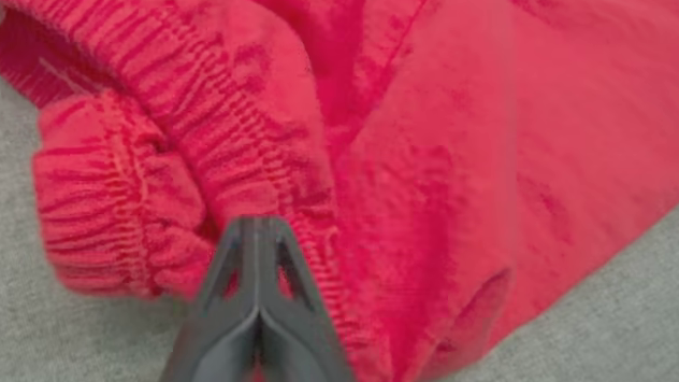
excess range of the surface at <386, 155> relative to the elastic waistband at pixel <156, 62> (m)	0.027
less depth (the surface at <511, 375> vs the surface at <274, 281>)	surface at <274, 281>
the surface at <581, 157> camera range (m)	0.191
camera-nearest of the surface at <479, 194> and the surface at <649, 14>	surface at <479, 194>
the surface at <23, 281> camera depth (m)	0.110
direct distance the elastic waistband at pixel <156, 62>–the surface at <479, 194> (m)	0.078
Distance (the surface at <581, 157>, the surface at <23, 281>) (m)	0.175
